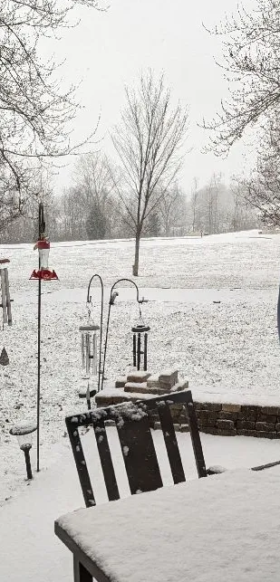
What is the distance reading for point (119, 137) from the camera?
57.1 ft

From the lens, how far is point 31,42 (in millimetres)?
7307

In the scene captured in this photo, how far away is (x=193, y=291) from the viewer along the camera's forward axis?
14.8 m

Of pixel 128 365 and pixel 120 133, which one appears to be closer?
pixel 128 365

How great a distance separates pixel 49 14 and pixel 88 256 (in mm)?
17187

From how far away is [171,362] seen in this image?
25.7ft

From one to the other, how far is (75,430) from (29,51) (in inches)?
253

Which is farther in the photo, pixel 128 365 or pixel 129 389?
pixel 128 365

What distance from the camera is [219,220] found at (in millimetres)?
60163

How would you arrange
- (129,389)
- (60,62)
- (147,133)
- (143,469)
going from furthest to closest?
(147,133)
(60,62)
(129,389)
(143,469)

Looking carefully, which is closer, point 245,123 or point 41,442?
point 41,442

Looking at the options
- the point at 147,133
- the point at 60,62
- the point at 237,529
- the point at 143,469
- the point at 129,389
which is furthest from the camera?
the point at 147,133

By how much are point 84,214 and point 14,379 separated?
106 feet

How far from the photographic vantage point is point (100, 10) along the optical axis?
288 inches

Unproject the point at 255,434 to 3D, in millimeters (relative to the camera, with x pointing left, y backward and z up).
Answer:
(-968, -4477, -1213)

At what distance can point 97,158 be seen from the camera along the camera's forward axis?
34.3m

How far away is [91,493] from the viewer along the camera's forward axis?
6.60 feet

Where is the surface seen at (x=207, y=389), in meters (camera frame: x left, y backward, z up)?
(-0.63, -5.00, -0.93)

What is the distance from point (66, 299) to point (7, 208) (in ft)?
13.7

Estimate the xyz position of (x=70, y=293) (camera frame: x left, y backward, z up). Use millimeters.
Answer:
(1913, -14697, -80)

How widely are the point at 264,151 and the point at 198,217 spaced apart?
5131 cm

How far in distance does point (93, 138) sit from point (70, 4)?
178cm

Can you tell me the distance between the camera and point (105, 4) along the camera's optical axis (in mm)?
7428
